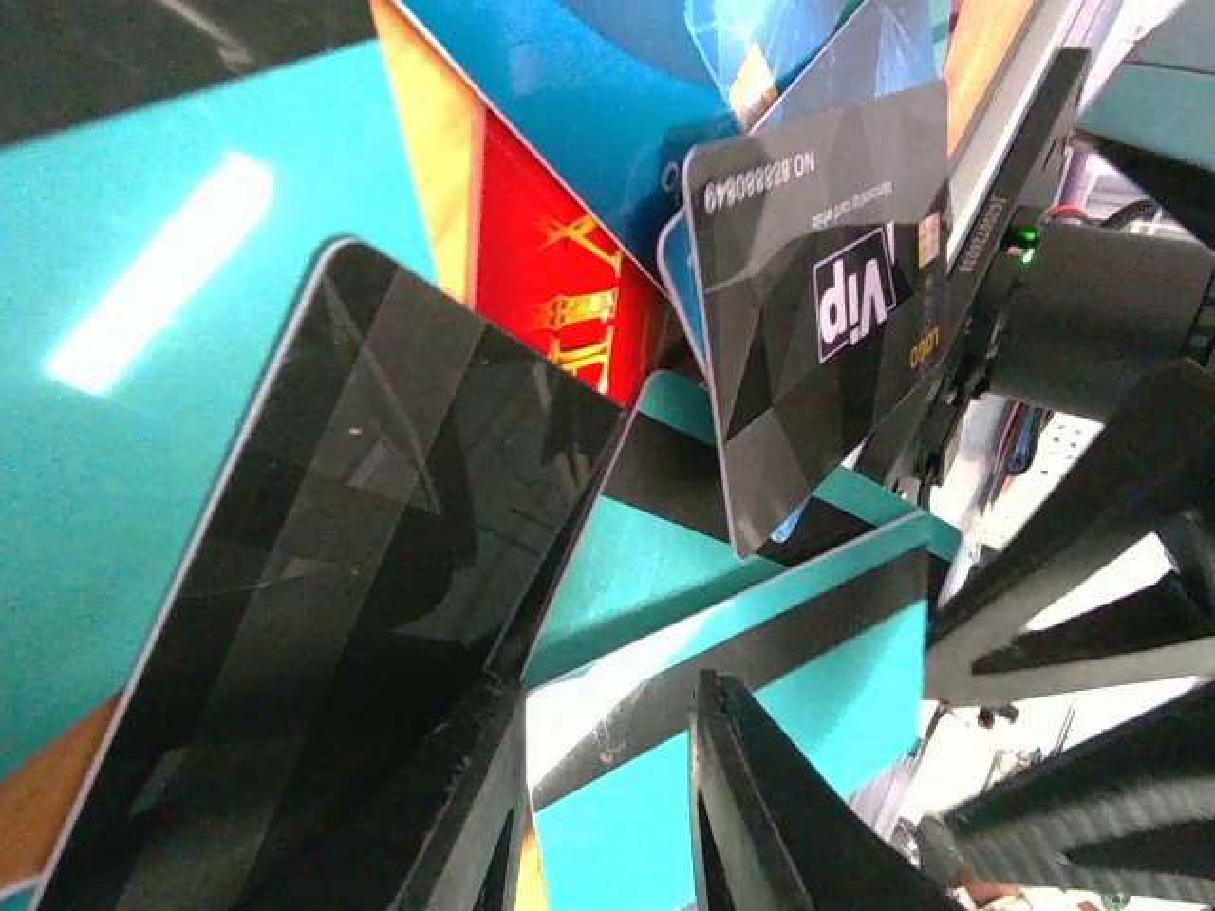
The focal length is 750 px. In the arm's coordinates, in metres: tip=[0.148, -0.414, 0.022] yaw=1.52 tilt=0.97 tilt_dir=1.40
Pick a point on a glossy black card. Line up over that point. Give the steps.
Glossy black card: pixel (817, 213)
Where the gripper would land: (564, 688)
Offset right in the picture: about 0.051 m
Offset up in the picture: about 0.052 m
Picture right, in the arm's axes = (cos(yaw), sin(yaw)) = (cos(1.52), sin(1.52)) = (0.051, 0.999)
Picture up, in the arm's axes = (-sin(yaw), cos(yaw)) = (-0.999, 0.051)
Move = offset right * picture right + offset up * picture up = 0.051 * (0.051, 0.999) + 0.052 * (-0.999, 0.051) = (-0.049, 0.054) m
Target = tip + move = (0.148, -0.414) + (-0.049, 0.054) = (0.099, -0.360) m
Distance to move = sqrt((-0.049)^2 + 0.054^2) = 0.073 m
Already lined up (within 0.02 m)? 0.073 >= 0.02, so no
